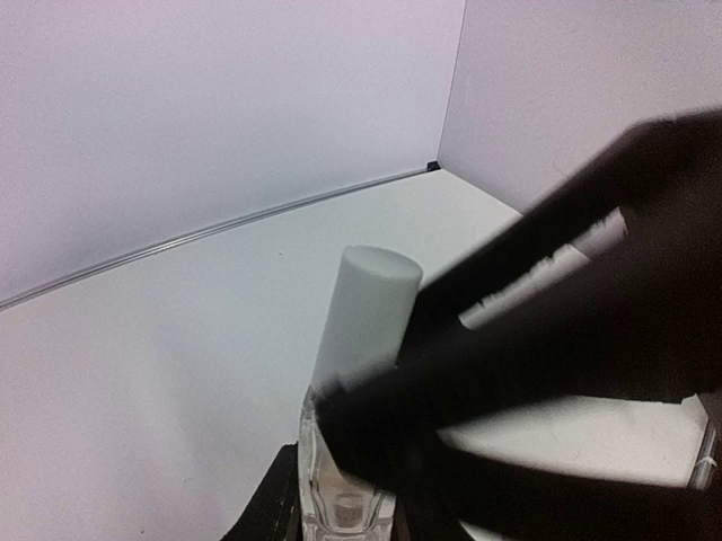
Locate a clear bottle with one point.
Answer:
[339, 507]

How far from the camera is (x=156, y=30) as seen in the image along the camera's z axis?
0.399m

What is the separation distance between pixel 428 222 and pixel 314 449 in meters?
0.610

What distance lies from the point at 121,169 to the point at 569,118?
29.96 inches

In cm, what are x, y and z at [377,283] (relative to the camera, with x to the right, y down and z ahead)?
(0.4, 0.3, 6.4)

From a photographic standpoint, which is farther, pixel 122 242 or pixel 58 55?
pixel 122 242

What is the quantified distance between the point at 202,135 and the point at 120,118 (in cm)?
13.1

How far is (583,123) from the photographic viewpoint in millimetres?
581

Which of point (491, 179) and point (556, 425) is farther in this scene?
point (491, 179)

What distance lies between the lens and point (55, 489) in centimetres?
23.9

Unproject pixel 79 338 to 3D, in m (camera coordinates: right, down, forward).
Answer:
(-0.332, 0.092, 0.383)

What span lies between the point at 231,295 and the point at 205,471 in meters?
0.232

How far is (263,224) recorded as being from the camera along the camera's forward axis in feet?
1.988

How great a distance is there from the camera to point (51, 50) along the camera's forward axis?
323 millimetres

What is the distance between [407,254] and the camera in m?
0.574

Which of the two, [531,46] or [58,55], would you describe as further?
[531,46]

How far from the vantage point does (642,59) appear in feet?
1.464

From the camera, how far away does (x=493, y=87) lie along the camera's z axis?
0.710 meters
